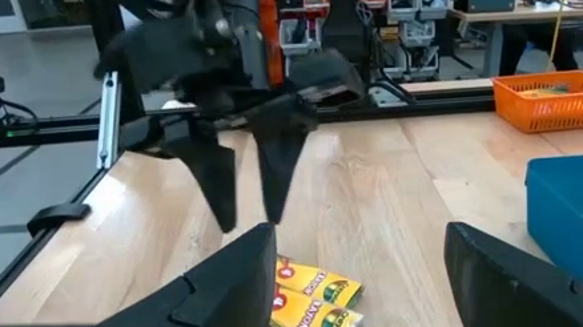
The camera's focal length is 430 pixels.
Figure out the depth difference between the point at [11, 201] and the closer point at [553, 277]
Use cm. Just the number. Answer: 229.4
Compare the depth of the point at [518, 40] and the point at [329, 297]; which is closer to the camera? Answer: point at [329, 297]
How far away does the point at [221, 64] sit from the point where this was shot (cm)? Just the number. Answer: 27.2
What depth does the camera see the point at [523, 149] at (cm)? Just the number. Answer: 54.7
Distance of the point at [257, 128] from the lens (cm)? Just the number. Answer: 28.6
